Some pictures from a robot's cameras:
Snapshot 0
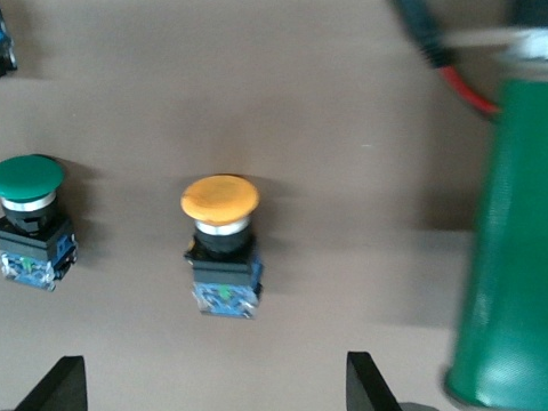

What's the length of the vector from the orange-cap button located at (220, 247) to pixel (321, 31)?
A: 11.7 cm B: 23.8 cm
A
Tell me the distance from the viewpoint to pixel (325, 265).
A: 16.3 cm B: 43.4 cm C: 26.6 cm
C
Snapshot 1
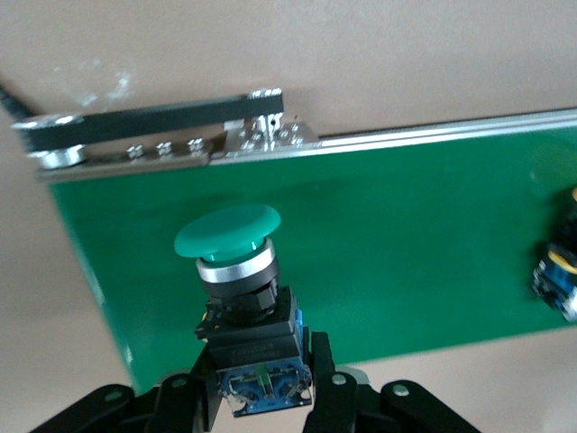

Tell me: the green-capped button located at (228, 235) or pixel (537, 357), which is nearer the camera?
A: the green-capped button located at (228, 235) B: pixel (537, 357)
A
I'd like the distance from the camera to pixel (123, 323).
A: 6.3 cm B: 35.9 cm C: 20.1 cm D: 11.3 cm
C
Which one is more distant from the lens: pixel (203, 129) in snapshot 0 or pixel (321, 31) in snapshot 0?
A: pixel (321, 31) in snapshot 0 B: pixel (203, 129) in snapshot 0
B
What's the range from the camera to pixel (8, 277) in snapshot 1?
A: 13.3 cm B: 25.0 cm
B
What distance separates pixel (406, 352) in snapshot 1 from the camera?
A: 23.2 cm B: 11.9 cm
A
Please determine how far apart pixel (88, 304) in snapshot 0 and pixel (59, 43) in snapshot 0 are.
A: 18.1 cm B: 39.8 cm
A
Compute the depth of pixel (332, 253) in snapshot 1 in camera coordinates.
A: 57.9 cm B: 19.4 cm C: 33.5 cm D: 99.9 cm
B
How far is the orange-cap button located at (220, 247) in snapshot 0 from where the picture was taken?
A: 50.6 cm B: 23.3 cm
B
